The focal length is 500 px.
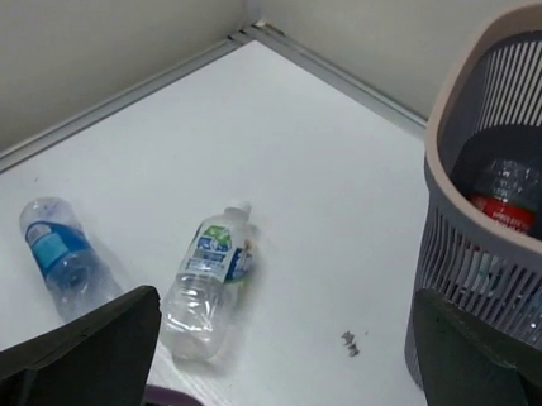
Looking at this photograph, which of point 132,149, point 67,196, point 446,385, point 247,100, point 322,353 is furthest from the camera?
point 247,100

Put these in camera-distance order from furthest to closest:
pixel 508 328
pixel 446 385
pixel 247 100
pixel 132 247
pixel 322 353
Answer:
pixel 247 100
pixel 132 247
pixel 322 353
pixel 508 328
pixel 446 385

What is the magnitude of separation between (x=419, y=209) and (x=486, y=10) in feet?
0.838

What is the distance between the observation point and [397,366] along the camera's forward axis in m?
0.511

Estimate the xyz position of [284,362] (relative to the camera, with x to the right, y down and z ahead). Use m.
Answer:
(0.014, 0.172, 0.526)

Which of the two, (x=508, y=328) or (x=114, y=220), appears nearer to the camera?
(x=508, y=328)

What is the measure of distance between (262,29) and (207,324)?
2.143 ft

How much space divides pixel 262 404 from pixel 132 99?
0.571 metres

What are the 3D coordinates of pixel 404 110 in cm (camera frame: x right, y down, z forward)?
(21.2, -14.6, 78.5)

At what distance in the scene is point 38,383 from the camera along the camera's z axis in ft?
0.275

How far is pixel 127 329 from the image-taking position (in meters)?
0.124

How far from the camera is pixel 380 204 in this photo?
660mm

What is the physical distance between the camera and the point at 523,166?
440mm

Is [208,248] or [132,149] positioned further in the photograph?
[132,149]

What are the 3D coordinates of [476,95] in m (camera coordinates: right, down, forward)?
(0.169, -0.088, 0.402)

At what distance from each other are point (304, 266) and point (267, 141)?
235 mm

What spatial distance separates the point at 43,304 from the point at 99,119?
0.344m

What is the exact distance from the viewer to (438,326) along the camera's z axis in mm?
117

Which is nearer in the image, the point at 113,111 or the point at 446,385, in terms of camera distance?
the point at 446,385

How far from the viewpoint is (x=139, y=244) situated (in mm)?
652

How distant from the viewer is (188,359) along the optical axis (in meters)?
0.541

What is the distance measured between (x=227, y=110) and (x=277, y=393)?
1.550 ft

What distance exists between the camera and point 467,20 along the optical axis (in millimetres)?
627
